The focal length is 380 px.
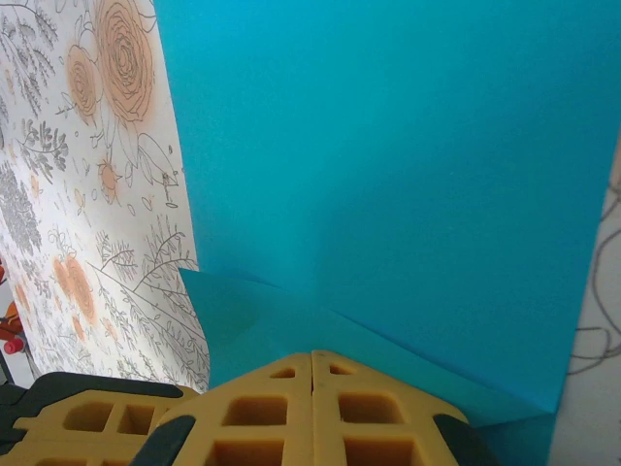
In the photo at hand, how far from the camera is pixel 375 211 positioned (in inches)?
2.76

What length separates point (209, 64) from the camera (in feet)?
0.30

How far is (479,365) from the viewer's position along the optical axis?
0.208 feet

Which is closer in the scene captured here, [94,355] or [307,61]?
[307,61]

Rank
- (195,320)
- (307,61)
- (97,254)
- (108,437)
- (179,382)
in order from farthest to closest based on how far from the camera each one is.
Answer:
(97,254) → (179,382) → (195,320) → (108,437) → (307,61)

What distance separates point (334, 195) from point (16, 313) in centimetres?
70.3

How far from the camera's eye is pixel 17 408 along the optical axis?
0.315 ft

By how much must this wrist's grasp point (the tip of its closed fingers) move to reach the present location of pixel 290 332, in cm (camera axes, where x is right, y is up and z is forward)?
(-0.6, 0.9, 0.4)

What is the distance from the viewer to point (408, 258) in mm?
68

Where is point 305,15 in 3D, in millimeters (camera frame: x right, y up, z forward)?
(-1, 39, 69)

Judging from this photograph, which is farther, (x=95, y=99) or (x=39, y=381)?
(x=95, y=99)

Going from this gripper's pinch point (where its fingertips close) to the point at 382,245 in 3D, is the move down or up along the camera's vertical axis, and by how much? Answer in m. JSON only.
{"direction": "up", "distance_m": 0.032}

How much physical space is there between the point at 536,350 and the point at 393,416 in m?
0.03

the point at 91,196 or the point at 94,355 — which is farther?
the point at 94,355

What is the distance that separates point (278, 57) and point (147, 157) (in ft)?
0.24

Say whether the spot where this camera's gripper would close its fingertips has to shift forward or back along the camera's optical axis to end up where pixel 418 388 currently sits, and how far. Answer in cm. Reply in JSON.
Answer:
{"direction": "back", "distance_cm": 2.1}

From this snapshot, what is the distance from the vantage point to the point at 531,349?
5.7 centimetres

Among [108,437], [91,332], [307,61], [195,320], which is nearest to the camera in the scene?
[307,61]

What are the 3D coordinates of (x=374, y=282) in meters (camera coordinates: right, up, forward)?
(0.012, -0.010, 0.075)

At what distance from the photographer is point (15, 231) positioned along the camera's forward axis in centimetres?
36.1

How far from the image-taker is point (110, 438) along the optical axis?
9.3 centimetres

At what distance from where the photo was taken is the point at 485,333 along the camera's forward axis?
0.06 m

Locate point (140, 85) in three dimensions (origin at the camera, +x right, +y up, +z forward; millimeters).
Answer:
(-53, 45, 118)

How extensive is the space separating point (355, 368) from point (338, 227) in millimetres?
30

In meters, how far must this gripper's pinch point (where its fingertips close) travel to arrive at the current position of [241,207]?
0.04

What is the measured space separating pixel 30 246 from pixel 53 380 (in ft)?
0.90

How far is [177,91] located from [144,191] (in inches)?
1.81
